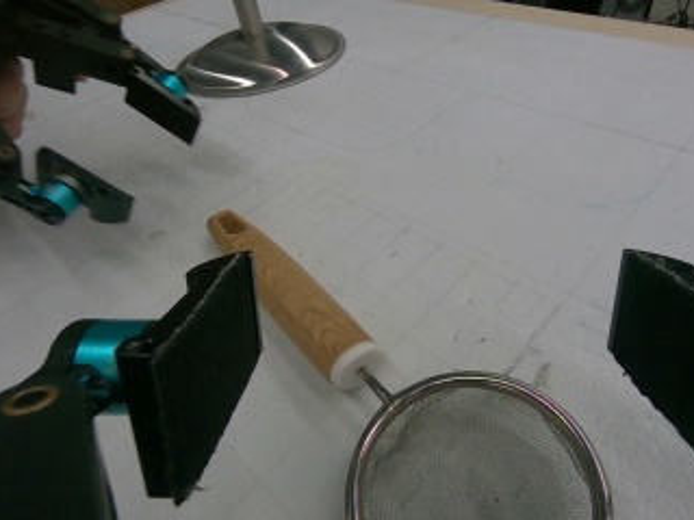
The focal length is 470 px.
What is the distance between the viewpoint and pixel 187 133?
0.26 m

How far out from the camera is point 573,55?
1.071 feet

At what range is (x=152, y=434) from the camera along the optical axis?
0.07 m

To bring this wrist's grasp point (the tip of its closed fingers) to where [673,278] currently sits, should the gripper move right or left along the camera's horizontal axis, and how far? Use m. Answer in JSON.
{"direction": "right", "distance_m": 0.039}

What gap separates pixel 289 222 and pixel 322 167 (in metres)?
0.05

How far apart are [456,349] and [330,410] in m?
0.05

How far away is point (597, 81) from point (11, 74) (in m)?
0.33

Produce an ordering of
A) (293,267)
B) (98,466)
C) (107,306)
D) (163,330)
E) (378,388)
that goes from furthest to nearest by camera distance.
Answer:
(107,306)
(293,267)
(378,388)
(163,330)
(98,466)

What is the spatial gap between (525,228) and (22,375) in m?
0.22

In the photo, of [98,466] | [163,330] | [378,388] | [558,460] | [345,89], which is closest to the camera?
[98,466]

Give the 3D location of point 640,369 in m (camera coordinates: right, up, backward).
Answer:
(0.058, -0.022, -0.088)

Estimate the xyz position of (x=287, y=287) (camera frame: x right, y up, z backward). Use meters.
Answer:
(-0.022, -0.010, -0.183)

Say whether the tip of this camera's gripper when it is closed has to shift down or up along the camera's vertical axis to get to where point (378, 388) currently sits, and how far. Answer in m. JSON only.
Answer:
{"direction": "down", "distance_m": 0.035}

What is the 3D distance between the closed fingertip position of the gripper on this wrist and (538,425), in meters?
0.07

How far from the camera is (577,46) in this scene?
0.34 metres

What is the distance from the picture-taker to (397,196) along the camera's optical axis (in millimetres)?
242

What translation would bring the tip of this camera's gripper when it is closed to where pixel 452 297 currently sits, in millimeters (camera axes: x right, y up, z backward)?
(25, -7, -76)

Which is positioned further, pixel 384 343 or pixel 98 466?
pixel 384 343

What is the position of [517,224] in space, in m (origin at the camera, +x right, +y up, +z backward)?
(0.079, 0.016, -0.211)

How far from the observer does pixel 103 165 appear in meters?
0.32

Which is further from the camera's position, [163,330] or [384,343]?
[384,343]

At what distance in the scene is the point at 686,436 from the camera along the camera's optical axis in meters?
0.08

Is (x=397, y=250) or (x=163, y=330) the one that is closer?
(x=163, y=330)

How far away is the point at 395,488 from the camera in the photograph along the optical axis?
5.48 inches

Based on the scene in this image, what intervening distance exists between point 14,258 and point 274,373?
175mm

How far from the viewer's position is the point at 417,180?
0.816 feet

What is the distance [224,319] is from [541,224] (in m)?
0.17
